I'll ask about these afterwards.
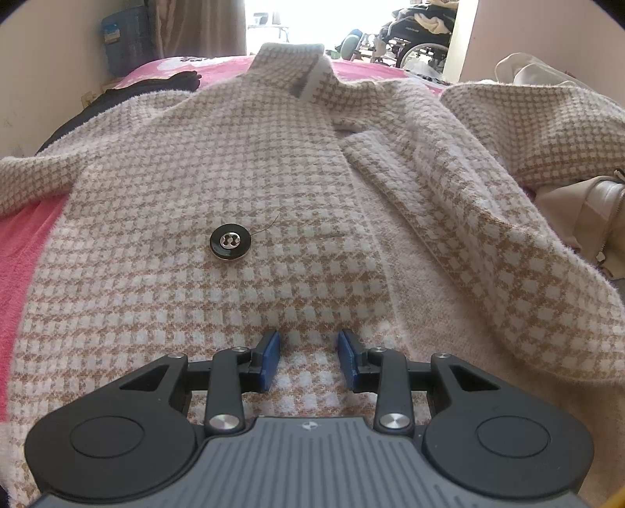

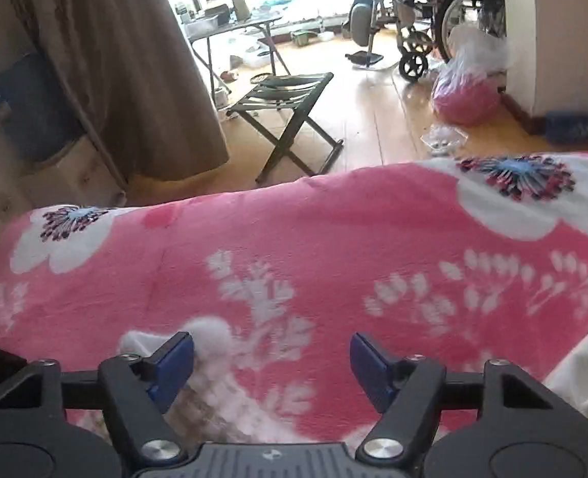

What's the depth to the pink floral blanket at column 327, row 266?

I'd say 0.30 meters.

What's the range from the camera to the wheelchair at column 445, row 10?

Its depth is about 1.26 meters.

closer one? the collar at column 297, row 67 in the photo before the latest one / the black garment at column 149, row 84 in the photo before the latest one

The collar is the nearer one.

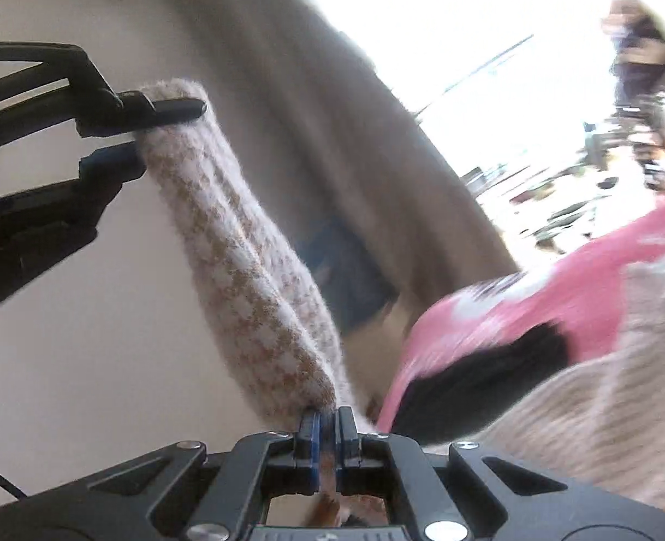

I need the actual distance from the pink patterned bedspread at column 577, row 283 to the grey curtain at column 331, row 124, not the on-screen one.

1.18 meters

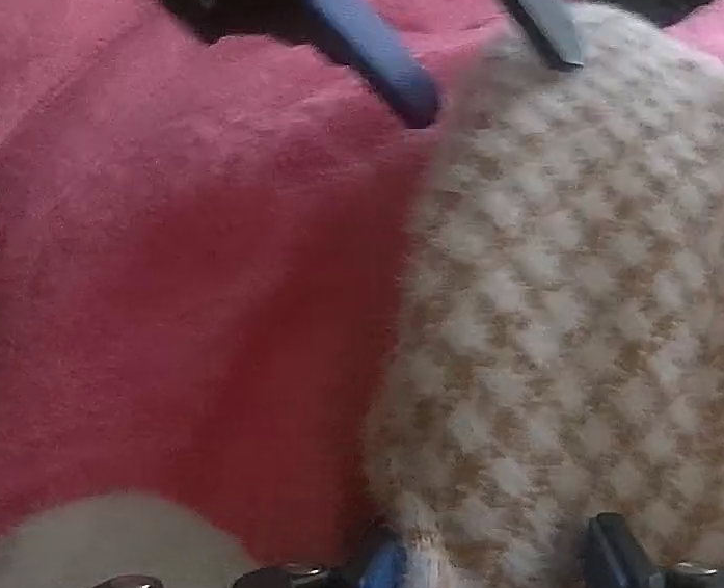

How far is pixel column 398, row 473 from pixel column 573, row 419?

My estimate is 0.04 meters.

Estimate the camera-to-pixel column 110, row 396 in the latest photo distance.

Its depth is about 0.17 meters.

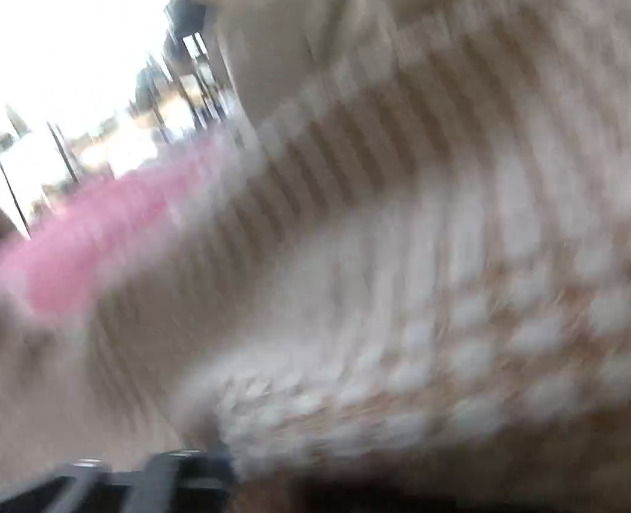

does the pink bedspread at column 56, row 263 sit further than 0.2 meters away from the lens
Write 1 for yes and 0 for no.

1

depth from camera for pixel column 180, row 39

Roughly 1.65 meters from the viewpoint.

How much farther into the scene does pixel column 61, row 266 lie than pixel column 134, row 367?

Roughly 0.18 meters farther from the camera.

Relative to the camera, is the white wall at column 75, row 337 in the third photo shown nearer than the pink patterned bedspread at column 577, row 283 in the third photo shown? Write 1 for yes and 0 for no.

0

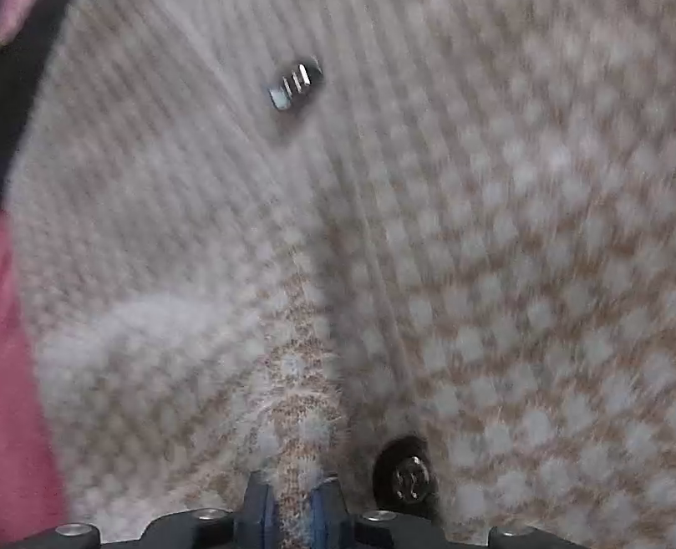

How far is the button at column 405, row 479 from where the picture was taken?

The depth is 0.16 meters.

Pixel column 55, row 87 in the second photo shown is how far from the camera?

1.02 meters.

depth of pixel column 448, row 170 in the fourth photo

Estimated at 0.17 meters.

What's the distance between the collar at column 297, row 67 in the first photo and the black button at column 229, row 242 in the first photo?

The distance is about 0.29 meters.

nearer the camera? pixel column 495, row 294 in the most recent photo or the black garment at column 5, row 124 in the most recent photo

Pixel column 495, row 294 in the most recent photo is the nearer one.

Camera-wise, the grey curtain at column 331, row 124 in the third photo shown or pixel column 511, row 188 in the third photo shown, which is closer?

Should be the grey curtain at column 331, row 124 in the third photo shown.

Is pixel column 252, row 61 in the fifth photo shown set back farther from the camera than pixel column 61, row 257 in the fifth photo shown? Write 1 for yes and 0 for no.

0

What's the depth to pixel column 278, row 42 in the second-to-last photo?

Its depth is about 0.24 meters.

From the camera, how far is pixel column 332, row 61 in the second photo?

Close to 2.01 meters.

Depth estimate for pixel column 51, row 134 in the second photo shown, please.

About 1.06 meters.

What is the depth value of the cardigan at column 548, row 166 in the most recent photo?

Roughly 0.17 meters.

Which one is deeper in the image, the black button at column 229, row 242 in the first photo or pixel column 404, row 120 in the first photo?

I'd go with pixel column 404, row 120 in the first photo.

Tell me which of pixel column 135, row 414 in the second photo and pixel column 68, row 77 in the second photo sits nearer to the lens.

Pixel column 135, row 414 in the second photo is nearer.

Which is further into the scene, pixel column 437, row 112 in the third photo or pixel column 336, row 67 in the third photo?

Pixel column 437, row 112 in the third photo, it's more distant.

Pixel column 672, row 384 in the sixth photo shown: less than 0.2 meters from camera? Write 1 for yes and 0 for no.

1

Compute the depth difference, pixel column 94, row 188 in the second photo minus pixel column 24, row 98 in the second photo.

Pixel column 94, row 188 in the second photo is farther by 0.28 meters.

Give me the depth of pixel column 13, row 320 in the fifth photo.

It's about 0.31 meters away.

